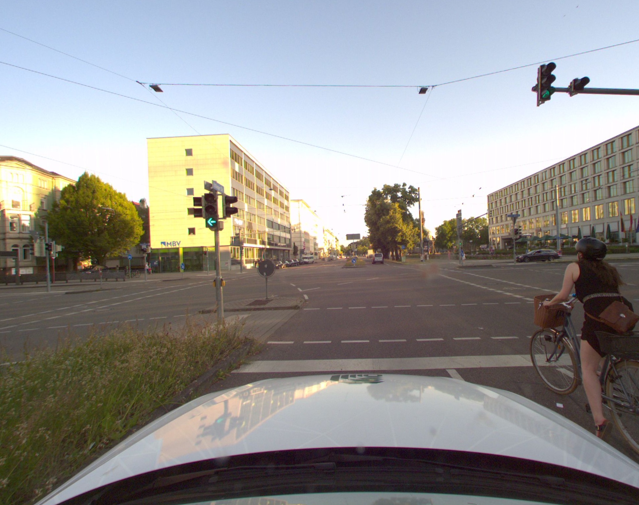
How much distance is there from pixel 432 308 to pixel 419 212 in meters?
44.8

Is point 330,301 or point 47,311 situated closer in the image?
point 330,301

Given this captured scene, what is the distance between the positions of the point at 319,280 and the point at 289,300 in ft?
28.9

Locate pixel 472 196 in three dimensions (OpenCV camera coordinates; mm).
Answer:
(11157, -3970, 21972)

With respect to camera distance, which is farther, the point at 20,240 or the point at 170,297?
the point at 20,240

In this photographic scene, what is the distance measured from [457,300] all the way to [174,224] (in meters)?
54.7

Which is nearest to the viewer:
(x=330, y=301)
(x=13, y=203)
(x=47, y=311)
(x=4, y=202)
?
(x=330, y=301)

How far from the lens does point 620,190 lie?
5724 centimetres

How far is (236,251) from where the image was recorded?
5890 centimetres

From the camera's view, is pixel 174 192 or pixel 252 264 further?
pixel 252 264

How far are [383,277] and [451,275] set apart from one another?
4308 millimetres

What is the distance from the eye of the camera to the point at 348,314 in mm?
8572

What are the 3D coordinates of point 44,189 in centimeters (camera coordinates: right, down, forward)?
(-4196, -957, 5422)

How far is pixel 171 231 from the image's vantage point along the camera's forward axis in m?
56.5

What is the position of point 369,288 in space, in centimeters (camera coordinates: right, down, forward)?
(245, 168, 1484)

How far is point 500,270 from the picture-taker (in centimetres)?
2072

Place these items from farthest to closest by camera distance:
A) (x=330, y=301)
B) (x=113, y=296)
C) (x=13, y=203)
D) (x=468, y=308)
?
(x=13, y=203), (x=113, y=296), (x=330, y=301), (x=468, y=308)

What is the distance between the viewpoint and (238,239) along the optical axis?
48.0 m

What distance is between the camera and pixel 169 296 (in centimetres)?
1690

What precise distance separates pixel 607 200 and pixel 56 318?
281 ft

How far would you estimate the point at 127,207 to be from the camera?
176 ft

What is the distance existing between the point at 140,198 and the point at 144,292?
74.1 m

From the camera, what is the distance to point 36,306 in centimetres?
1633
